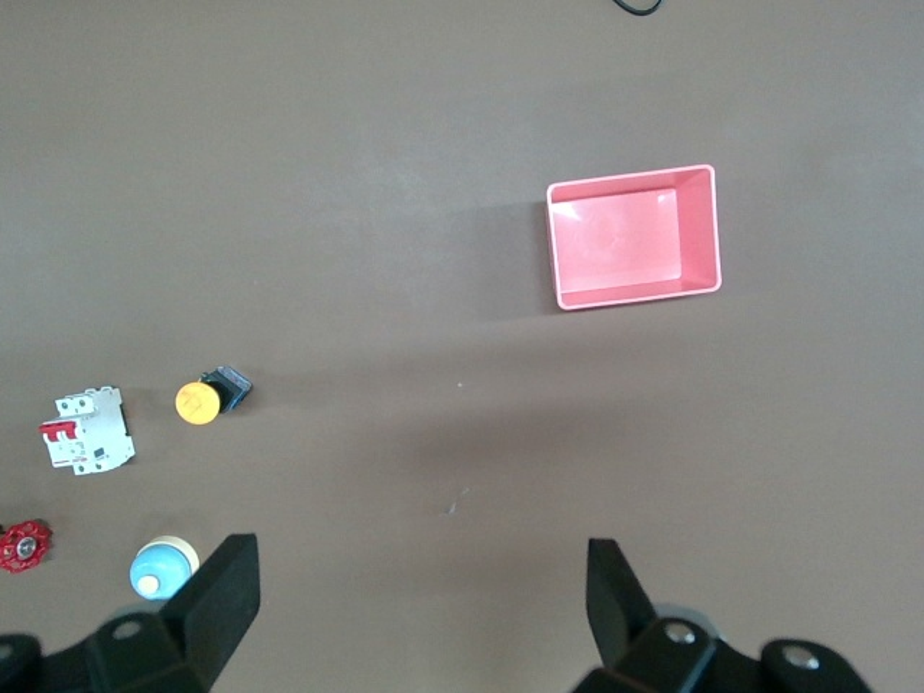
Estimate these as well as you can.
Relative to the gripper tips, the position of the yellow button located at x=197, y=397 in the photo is higher.
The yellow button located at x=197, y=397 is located 40.1 centimeters from the end effector's fingertips.
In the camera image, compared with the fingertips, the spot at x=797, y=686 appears lower.
